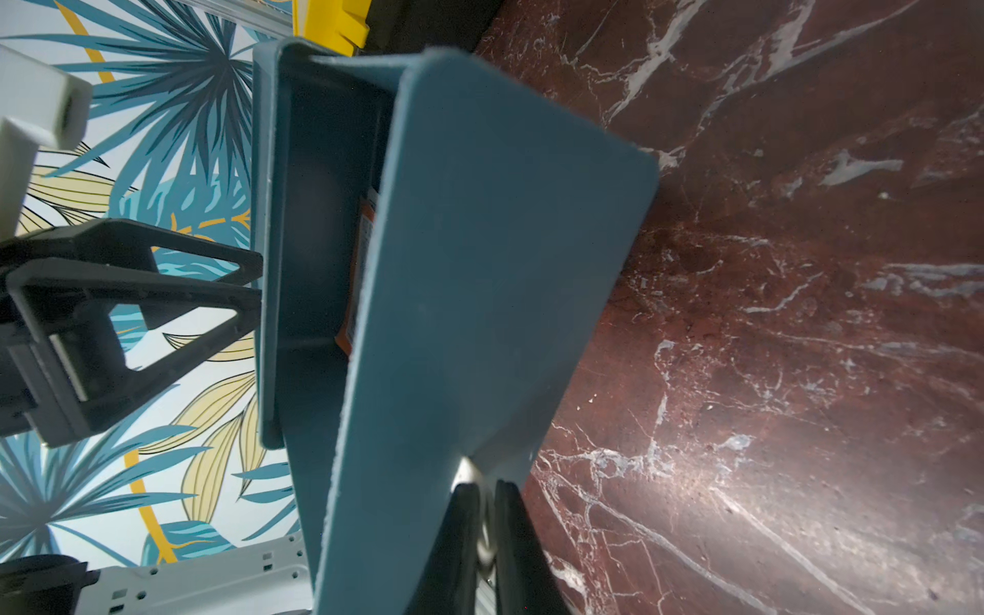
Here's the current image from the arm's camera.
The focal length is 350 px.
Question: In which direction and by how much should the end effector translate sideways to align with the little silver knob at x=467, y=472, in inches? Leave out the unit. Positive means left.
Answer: 0.2

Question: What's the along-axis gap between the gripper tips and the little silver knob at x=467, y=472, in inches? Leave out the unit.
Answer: 0.2

